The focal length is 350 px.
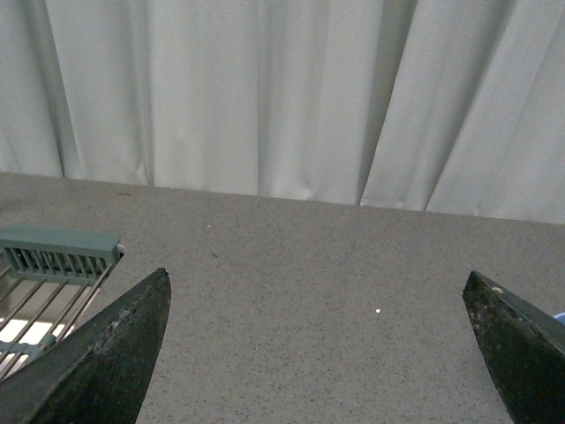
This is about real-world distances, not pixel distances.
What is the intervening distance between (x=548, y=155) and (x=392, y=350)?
44.8 cm

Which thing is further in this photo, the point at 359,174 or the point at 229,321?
the point at 359,174

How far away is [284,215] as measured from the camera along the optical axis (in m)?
0.63

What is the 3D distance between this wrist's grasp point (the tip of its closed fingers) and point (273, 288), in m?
0.39

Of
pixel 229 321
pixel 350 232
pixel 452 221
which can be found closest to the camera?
pixel 229 321

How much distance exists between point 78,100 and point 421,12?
0.56m

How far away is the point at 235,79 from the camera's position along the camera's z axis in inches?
22.28

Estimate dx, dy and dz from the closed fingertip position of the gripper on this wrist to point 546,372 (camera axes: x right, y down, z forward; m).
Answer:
(0.045, 0.010, -0.030)

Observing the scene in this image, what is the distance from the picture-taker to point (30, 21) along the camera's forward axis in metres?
0.56

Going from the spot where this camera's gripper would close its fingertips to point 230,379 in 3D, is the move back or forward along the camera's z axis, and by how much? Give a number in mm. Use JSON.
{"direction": "forward", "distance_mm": 269}

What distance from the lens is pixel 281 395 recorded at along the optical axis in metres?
0.36

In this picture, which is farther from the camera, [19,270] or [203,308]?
[19,270]

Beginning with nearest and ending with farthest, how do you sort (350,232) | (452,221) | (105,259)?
1. (105,259)
2. (350,232)
3. (452,221)

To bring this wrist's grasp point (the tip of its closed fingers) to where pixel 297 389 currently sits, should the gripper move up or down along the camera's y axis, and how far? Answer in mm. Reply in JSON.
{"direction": "down", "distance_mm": 159}

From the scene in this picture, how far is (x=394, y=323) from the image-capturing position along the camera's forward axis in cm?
44.7

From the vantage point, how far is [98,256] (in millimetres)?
529

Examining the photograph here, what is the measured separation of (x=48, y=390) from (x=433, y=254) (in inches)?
23.01

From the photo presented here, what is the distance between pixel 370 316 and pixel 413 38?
38.9 cm

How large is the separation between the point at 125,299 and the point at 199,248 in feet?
1.55

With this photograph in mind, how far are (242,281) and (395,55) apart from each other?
1.342 feet

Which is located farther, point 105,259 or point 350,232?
point 350,232

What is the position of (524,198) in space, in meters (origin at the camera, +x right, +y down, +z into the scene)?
(0.446, -0.035, 0.642)

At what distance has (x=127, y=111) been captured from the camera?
24.82 inches

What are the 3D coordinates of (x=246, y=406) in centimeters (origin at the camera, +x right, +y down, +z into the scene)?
(-3.5, 18.8, 34.9)

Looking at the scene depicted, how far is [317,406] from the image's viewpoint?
13.94 inches

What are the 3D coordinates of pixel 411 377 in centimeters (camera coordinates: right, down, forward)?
(14.4, 17.7, 38.7)

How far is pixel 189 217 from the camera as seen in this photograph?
0.61 metres
